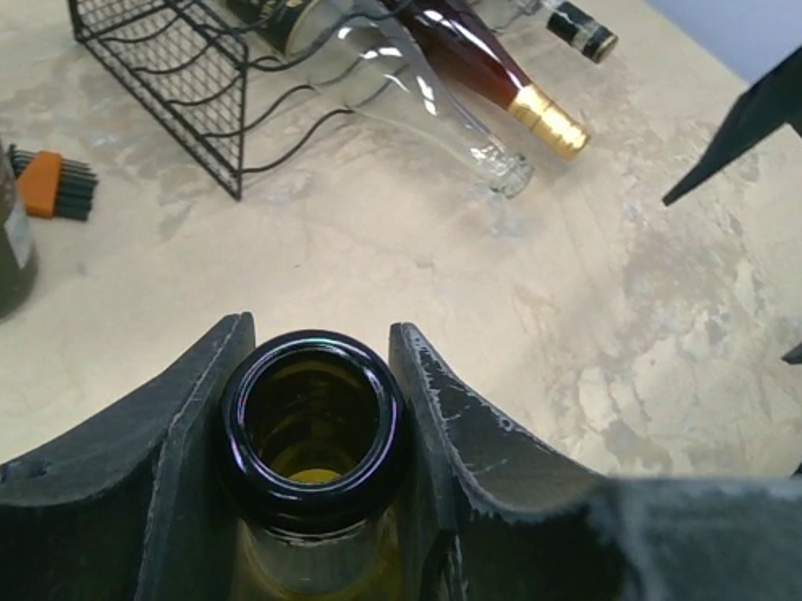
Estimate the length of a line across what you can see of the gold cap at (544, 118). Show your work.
Real size ≈ 6.5 cm
Edge pixels: (518, 94), (580, 151)
Size in the image = √((580 − 518)² + (151 − 94)²) = 84 px
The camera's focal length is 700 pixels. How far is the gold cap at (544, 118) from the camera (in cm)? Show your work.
Distance = focal length × real size ÷ size in the image = 700 × 6.5 ÷ 84 = 54.2 cm
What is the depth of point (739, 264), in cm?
55.6
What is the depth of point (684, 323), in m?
0.51
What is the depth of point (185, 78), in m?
0.55
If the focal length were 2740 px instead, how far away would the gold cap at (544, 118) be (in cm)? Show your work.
Distance = focal length × real size ÷ size in the image = 2740 × 6.5 ÷ 84 = 212.0 cm
